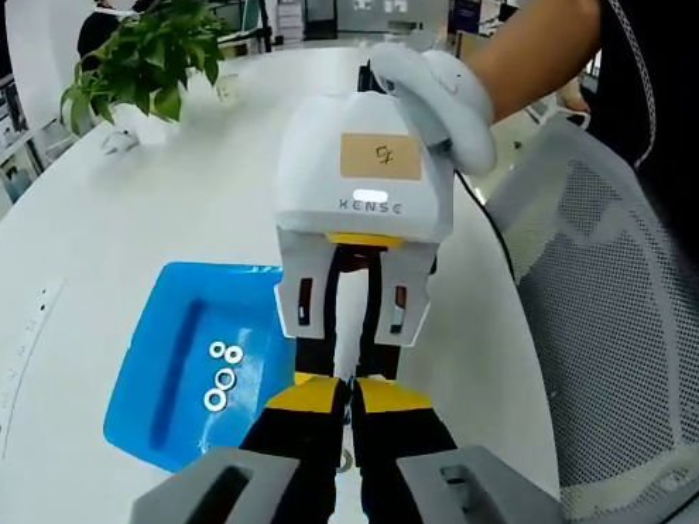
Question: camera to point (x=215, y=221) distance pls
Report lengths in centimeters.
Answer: roughly 34.9cm

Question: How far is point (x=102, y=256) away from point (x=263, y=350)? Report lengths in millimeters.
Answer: roughly 287mm

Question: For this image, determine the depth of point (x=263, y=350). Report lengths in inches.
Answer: roughly 9.3in

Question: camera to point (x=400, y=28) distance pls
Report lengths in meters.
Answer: roughly 4.580m

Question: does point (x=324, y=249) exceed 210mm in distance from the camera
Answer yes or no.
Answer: no

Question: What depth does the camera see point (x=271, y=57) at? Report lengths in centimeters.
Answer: roughly 121.1cm

